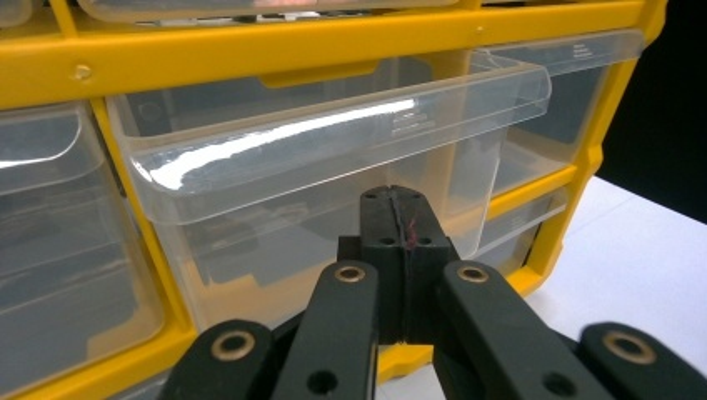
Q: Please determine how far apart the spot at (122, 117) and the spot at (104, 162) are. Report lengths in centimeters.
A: Roughly 1.5 cm.
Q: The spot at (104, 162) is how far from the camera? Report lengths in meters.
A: It's about 0.091 m away.
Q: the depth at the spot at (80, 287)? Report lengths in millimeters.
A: Maybe 102 mm.
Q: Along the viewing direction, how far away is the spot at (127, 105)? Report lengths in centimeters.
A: 8.4 cm or so.
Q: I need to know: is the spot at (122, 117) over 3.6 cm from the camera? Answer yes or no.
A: yes
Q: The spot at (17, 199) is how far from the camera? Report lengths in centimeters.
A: Roughly 8.4 cm.
